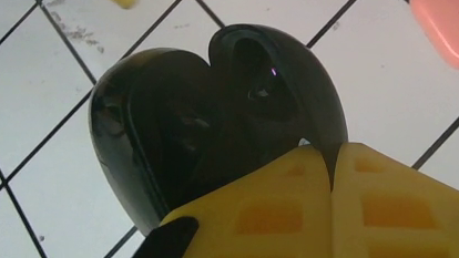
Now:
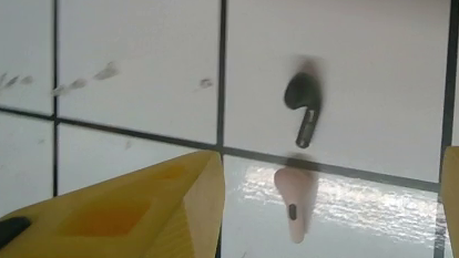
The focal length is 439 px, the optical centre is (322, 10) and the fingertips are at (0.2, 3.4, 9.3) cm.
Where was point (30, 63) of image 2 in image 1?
[110, 43]
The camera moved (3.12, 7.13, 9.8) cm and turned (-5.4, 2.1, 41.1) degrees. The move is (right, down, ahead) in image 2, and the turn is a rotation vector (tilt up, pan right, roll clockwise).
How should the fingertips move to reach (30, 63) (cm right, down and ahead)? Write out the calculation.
Match in image 1: (110, 43)
Lens distortion: small
Without the rotation = (110, 43) rotated by (5.4, -2.1, -41.1) degrees = (155, 142)
Disparity in x = 155 - 30 = 125 px
Pixels from centre = 155 - 322 = -167 px
Depth = (focal length · move right - pixels from centre · move ahead) / disparity = (439 · 3.12 - (-167) · 9.8) / 125 = (1369.68 - (-1636.6)) / 125 = 3006.28 / 125 = 24.1 cm
Right of the camera ≈ -16.2 cm
Down from the camera ≈ 3.0 cm
From the fingertips = (right, down, depth) - fingertips = (-16.2, 3.0, 24.1) - (0.2, 3.4, 9.3) = (-16.4, -0.4, 14.8) cm
Between the fingers? no
